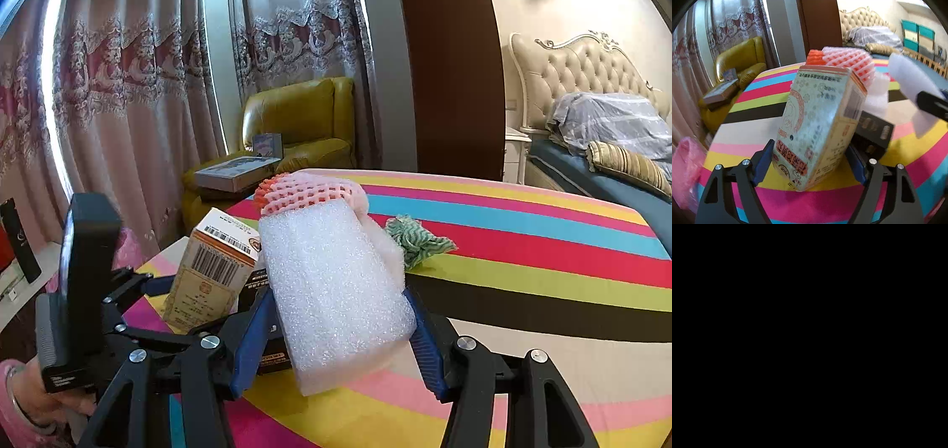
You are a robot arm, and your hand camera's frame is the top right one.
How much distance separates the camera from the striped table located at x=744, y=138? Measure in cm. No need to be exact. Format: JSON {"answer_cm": 16}
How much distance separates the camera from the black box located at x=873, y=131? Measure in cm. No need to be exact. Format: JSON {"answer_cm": 9}
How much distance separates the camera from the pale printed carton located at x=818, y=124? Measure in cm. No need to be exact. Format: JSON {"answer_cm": 7}
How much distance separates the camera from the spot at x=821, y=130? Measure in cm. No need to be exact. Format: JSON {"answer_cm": 7}
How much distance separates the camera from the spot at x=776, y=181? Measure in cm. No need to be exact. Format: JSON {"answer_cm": 10}
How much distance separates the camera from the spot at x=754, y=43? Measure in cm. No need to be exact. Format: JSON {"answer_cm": 107}
